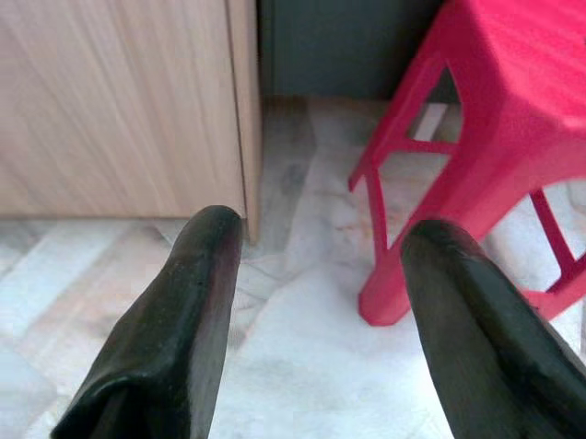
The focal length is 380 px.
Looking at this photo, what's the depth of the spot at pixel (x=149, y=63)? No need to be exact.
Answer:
0.39 metres
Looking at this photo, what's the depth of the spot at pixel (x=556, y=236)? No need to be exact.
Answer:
0.65 metres
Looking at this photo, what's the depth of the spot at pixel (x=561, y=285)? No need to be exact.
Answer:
0.56 metres
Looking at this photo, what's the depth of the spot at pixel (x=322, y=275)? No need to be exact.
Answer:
0.72 metres
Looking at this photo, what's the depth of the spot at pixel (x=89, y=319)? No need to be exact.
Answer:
0.65 metres
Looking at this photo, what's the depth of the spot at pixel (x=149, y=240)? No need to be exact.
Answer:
0.74 metres
